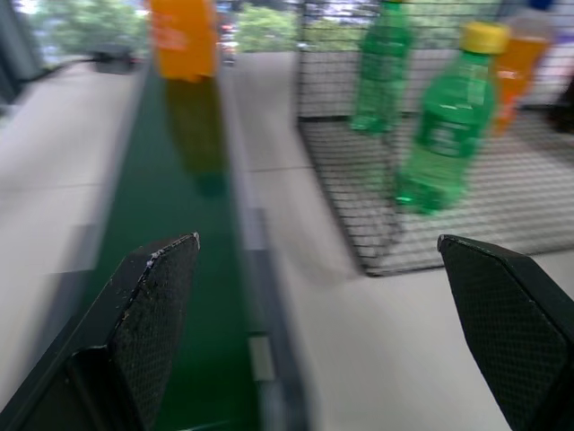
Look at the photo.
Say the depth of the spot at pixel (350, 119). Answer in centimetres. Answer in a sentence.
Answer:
The depth of the spot at pixel (350, 119) is 46.2 centimetres.
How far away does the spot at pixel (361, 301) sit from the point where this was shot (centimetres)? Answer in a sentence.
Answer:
The range from the camera to the spot at pixel (361, 301) is 25.0 centimetres.
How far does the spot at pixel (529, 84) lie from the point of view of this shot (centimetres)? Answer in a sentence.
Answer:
The spot at pixel (529, 84) lies at roughly 39.0 centimetres from the camera.
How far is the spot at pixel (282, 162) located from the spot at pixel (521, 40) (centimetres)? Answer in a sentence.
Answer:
In the real scene, the spot at pixel (282, 162) and the spot at pixel (521, 40) are separated by 27.9 centimetres, point to point.
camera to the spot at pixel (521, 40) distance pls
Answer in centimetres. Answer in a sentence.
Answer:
The distance from the camera to the spot at pixel (521, 40) is 36.3 centimetres.
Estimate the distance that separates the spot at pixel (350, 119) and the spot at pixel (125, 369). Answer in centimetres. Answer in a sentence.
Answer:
As the crow flies, the spot at pixel (350, 119) to the spot at pixel (125, 369) is 44.4 centimetres.
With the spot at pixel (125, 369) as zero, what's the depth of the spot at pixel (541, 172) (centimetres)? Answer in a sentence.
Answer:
Subtracting the depth of the spot at pixel (125, 369) from that of the spot at pixel (541, 172) gives 32.7 centimetres.
